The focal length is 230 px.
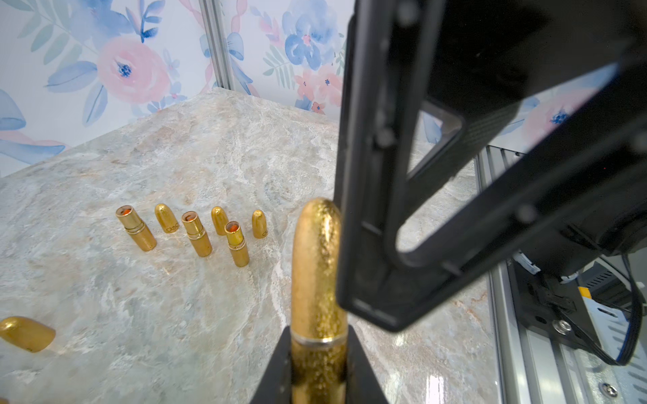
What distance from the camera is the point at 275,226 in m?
0.33

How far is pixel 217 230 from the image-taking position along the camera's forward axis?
305 mm

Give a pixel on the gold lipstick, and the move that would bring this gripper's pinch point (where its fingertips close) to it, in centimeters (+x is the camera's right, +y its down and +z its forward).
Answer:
(316,307), offset (-0.1, -2.1, -2.5)

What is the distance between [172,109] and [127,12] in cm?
17.7

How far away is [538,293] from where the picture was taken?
0.26 meters

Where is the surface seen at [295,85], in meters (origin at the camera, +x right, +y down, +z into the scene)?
(-0.065, -0.310, 0.629)

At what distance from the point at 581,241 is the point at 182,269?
1.466 ft

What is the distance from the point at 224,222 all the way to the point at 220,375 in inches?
6.33

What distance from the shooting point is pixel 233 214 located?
337 mm

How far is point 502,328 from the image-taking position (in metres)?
0.25

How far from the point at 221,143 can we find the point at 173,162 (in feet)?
0.31

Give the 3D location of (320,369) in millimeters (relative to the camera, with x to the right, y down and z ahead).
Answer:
(1, 46, 67)

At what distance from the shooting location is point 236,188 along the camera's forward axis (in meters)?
0.38

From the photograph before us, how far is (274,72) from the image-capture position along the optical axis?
2.067 ft

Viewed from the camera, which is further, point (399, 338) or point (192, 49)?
point (192, 49)

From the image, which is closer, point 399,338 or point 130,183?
point 399,338

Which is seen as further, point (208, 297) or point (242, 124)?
point (242, 124)

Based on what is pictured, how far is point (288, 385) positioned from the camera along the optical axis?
6.3cm
